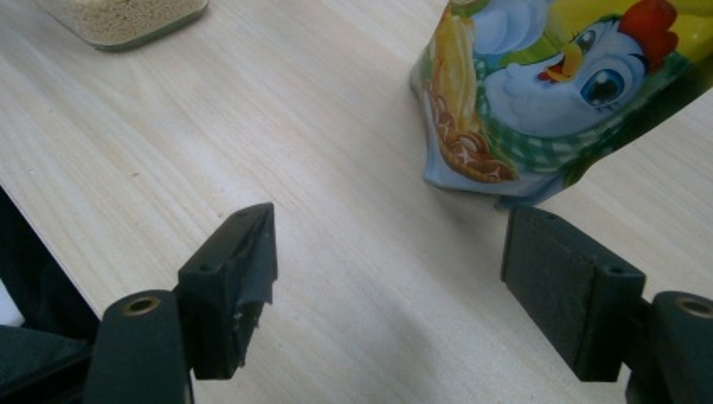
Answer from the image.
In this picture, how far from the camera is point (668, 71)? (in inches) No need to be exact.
3 inches
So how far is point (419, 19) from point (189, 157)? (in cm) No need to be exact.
17 centimetres
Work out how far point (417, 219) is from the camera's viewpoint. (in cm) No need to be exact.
16 centimetres
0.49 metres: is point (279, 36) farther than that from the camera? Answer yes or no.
No
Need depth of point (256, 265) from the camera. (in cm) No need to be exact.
8 centimetres
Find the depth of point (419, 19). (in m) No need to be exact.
0.24 metres
